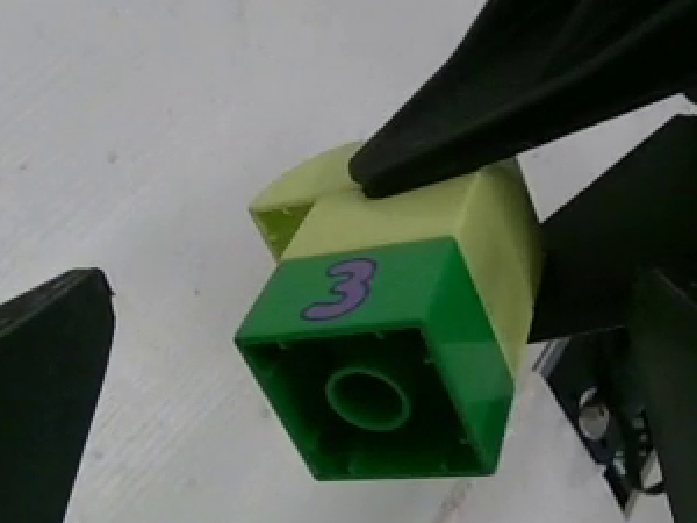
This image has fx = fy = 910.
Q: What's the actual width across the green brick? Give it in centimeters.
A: In reality, the green brick is 3.7 cm wide.
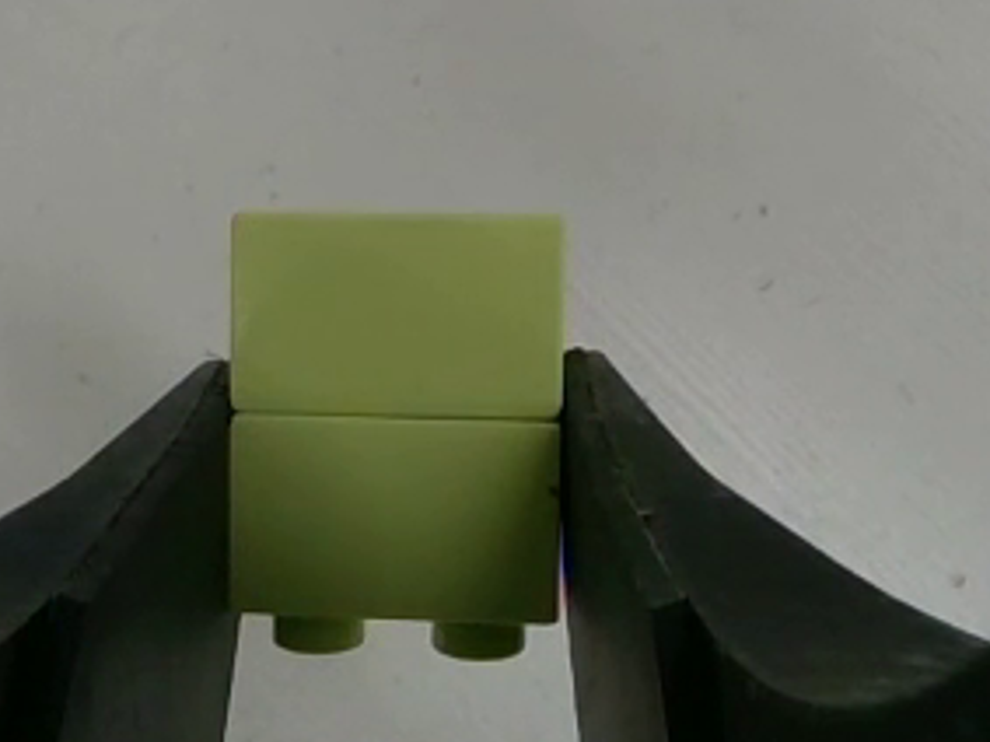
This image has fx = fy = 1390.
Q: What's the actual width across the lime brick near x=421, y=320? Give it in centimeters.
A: In reality, the lime brick near x=421, y=320 is 1.9 cm wide.
